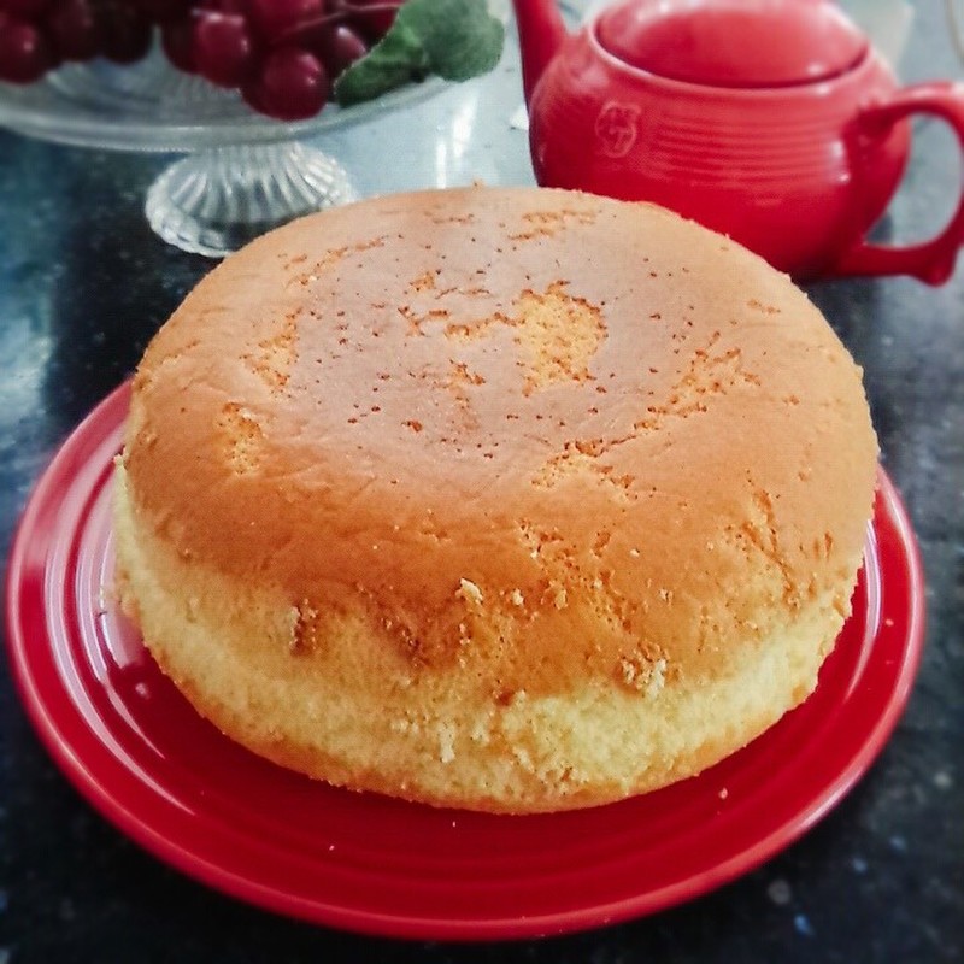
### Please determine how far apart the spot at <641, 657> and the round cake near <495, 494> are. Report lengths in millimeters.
55mm

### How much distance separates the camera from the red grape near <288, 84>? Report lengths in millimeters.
546mm

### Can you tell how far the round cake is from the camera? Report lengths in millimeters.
414mm

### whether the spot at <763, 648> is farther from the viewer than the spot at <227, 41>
no

